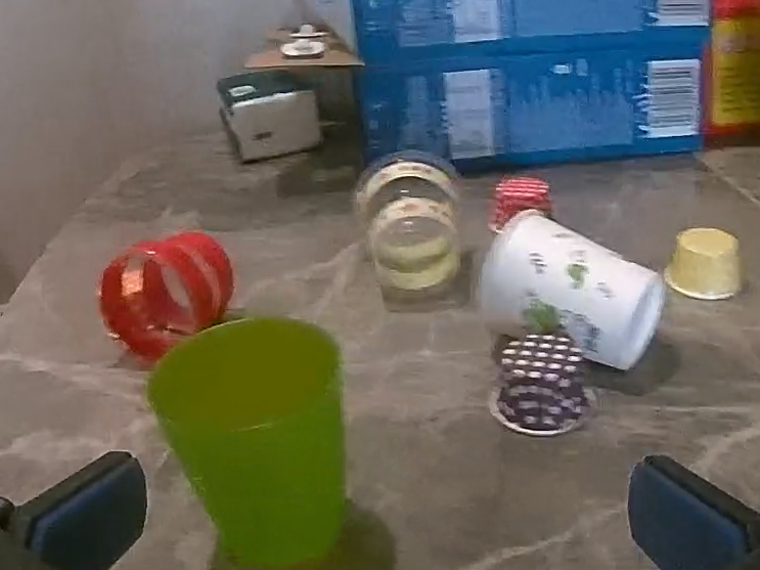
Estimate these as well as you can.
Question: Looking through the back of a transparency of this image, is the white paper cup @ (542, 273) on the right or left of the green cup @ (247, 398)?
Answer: left

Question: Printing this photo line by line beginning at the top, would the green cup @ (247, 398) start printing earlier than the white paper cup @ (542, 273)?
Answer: no

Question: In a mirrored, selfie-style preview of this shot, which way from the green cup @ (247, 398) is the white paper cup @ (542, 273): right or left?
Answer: left

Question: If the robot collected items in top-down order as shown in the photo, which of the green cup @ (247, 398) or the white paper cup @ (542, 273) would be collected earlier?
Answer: the white paper cup

